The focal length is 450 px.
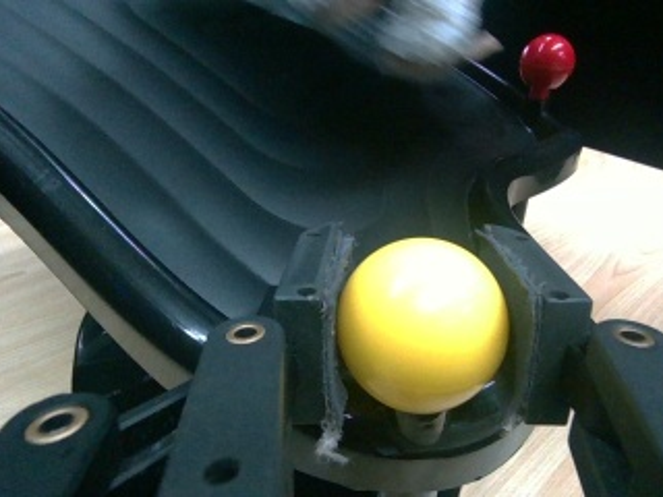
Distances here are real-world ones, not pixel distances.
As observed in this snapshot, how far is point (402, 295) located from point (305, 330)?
19 millimetres

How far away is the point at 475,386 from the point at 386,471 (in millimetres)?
26

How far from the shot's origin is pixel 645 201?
410mm

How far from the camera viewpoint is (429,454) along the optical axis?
3.50 inches

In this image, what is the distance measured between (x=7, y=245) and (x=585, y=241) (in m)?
0.46

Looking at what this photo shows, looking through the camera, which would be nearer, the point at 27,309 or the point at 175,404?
the point at 175,404

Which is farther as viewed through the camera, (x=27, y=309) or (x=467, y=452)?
(x=27, y=309)

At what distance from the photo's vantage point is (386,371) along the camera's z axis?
0.08 meters

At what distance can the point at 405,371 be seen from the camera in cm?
7.9

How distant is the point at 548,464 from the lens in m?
0.20

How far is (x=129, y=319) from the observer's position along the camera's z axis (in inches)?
3.75

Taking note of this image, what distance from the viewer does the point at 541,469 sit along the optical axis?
0.20 m

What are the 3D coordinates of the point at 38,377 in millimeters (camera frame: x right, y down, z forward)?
(-156, 69, 253)

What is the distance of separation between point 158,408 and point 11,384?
0.765ft

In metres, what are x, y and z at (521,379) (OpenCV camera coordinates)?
(0.034, 0.024, 0.078)

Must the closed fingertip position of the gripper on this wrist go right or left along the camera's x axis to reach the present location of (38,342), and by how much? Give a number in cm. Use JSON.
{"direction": "left", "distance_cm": 18.9}

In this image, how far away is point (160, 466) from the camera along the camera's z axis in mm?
65

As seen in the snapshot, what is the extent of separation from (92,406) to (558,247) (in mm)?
356

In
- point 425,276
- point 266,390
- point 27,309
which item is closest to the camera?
point 266,390

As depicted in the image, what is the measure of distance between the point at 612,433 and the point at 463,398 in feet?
0.08

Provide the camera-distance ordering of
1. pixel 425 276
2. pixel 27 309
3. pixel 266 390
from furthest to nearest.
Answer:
pixel 27 309 > pixel 425 276 > pixel 266 390

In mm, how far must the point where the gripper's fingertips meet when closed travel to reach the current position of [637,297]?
265

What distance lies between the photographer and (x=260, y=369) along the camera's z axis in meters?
0.07

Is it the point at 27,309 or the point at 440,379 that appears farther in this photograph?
the point at 27,309

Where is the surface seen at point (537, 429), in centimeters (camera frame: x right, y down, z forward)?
(10.1, 8.9, 21.0)

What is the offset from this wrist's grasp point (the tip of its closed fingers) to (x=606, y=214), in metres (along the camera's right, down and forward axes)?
(0.232, -0.039, 0.278)

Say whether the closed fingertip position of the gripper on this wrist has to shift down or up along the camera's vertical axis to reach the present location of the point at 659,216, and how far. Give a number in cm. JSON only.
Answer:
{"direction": "up", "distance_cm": 3.7}
